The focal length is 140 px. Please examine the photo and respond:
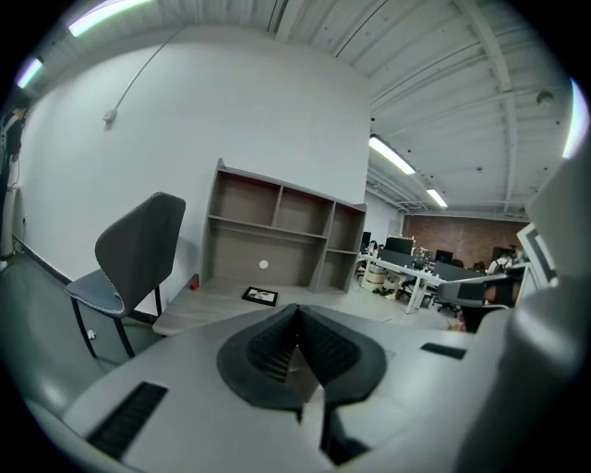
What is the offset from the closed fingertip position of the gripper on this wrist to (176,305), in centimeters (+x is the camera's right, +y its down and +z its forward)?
(-43.8, 19.7, 27.7)

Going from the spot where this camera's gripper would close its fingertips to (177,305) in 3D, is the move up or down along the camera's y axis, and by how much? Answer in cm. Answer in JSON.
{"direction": "down", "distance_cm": 19.8}

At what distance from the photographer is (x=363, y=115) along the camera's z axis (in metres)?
0.924

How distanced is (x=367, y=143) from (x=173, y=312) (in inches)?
61.75

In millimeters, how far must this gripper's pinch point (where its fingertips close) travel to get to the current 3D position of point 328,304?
667

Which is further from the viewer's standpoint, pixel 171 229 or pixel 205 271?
pixel 205 271

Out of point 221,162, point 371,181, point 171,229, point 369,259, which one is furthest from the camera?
point 371,181

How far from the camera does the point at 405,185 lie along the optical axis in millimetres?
3338

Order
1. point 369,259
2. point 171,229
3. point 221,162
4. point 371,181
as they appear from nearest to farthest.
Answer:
point 171,229
point 221,162
point 369,259
point 371,181

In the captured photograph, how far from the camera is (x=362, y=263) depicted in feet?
13.051

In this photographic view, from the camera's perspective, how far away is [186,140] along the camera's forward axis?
1.830ft

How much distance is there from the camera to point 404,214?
4.966 metres

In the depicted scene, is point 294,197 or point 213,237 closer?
point 213,237

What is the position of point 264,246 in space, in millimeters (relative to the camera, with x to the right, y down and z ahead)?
(-173, 54, 778)

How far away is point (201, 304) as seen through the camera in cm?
44.7

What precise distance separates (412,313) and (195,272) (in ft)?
10.920

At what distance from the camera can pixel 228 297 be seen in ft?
1.798

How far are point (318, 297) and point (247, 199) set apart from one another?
669 mm

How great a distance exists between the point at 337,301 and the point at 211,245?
757 millimetres

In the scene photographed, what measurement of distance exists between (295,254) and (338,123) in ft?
3.320

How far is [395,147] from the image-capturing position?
207.8 cm

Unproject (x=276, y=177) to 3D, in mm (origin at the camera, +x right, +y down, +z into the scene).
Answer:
(-106, -337, 760)

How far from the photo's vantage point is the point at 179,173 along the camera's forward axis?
57.6 centimetres

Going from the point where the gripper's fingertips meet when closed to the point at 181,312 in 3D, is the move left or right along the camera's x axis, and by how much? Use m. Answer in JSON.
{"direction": "left", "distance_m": 0.397}

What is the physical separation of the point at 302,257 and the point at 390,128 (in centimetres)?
256.0

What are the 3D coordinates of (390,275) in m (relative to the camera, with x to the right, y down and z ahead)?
(2.320, 0.959, 2.963)

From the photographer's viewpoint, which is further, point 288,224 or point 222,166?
point 288,224
